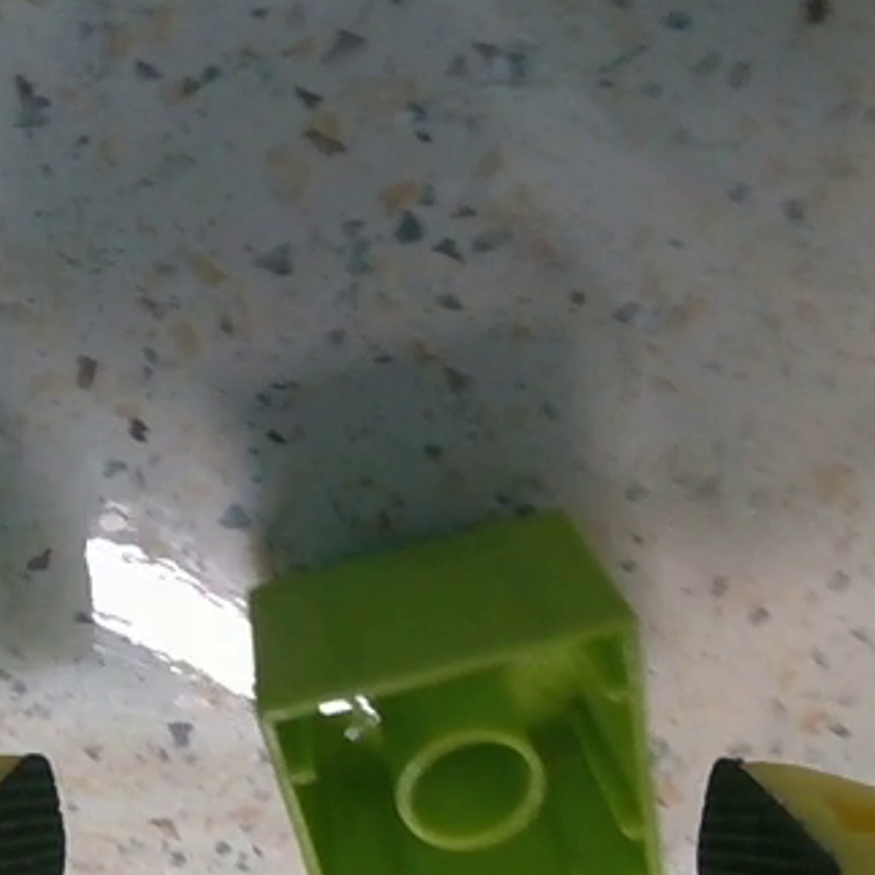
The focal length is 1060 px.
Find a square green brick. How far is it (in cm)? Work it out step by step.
Position in the image: (448, 684)
Edges: (281, 780), (640, 687)
Apparent size = sqrt((640 - 281)^2 + (780 - 687)^2) = 371 px
Real size ≈ 3.1 cm
Distance = focal length * real size / apparent size = 1060 * 3.1 / 371 = 8.9 cm
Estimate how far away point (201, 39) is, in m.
0.085
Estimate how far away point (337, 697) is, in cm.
8.4
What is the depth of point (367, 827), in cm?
9.4
